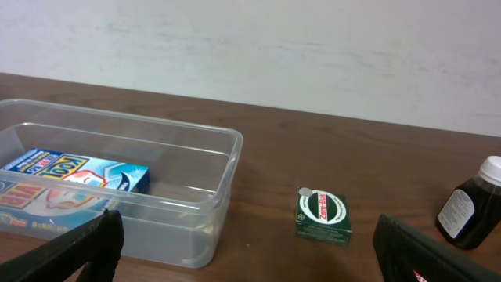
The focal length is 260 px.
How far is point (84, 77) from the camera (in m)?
0.645
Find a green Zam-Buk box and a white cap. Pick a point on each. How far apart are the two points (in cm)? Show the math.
Green Zam-Buk box: pixel (322, 218), depth ≈ 29.1 cm
White cap: pixel (489, 172), depth ≈ 26.6 cm
Difference across the image ≈ 17.9 cm
Depth difference = 29.1 − 26.6 = 2.5 cm
Total distance = √(difference across the image² + depth difference²) = √(17.9² + 2.5²) = 18.1 cm
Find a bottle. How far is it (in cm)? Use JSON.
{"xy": [468, 218], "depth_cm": 28.3}
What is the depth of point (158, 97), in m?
0.613
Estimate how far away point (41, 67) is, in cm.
64.7
